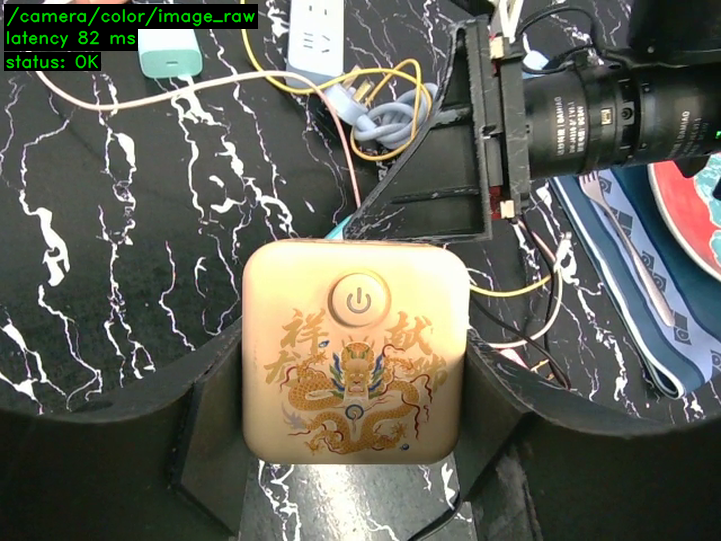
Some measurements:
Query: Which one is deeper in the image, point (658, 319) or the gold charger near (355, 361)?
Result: point (658, 319)
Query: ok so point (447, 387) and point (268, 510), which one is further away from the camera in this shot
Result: point (268, 510)
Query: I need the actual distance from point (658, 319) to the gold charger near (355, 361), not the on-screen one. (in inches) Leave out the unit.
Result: 15.6
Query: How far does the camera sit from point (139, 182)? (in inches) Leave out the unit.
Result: 11.8
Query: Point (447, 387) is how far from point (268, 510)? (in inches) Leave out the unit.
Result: 8.0
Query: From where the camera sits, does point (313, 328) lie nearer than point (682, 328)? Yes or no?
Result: yes
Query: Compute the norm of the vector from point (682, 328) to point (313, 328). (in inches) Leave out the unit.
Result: 16.7
